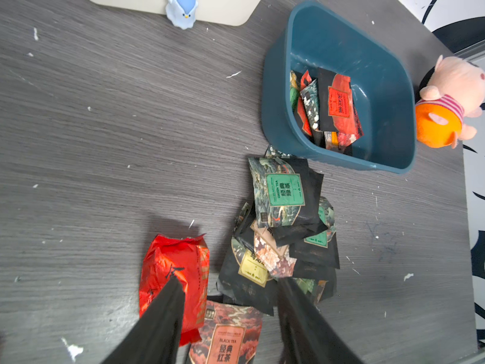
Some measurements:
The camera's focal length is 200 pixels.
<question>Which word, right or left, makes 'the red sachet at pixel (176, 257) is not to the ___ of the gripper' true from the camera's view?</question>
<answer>right</answer>
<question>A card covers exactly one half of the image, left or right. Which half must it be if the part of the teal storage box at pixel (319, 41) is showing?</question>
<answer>left</answer>
